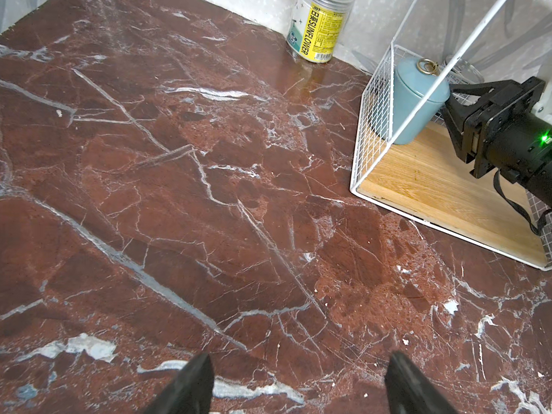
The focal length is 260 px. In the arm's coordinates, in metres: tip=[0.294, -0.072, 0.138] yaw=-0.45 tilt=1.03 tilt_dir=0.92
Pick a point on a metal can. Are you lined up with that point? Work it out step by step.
Metal can: at (319, 13)
Going straight down, the gripper lands at: (247, 373)
Gap right in the picture: about 0.050 m
Gap up in the picture: about 0.417 m
Picture right, in the arm's axes = (cos(yaw), sin(yaw)) = (cos(-0.45), sin(-0.45)) = (0.900, -0.435)
Picture up, in the arm's axes = (-sin(yaw), cos(yaw)) = (0.435, 0.900)
Move = gap right * picture right + gap up * picture up = 0.050 * (0.900, -0.435) + 0.417 * (0.435, 0.900) = (0.226, 0.354) m
Target = tip + move = (0.294, -0.072) + (0.226, 0.354) = (0.520, 0.282) m
Distance to move = sqrt(0.226^2 + 0.354^2) = 0.420 m
Lined up (within 0.02 m)? 0.420 >= 0.02, so no
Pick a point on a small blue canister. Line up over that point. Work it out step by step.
Small blue canister: at (416, 72)
Going straight down, the gripper lands at: (247, 373)
Gap right in the picture: about 0.153 m
Gap up in the picture: about 0.287 m
Picture right, in the arm's axes = (cos(yaw), sin(yaw)) = (cos(-0.45), sin(-0.45)) = (0.900, -0.435)
Picture up, in the arm's axes = (-sin(yaw), cos(yaw)) = (0.435, 0.900)
Move = gap right * picture right + gap up * picture up = 0.153 * (0.900, -0.435) + 0.287 * (0.435, 0.900) = (0.263, 0.192) m
Target = tip + move = (0.294, -0.072) + (0.263, 0.192) = (0.557, 0.120) m
Distance to move = sqrt(0.263^2 + 0.192^2) = 0.326 m
Lined up before the move (within 0.02 m)? 0.326 >= 0.02, so no
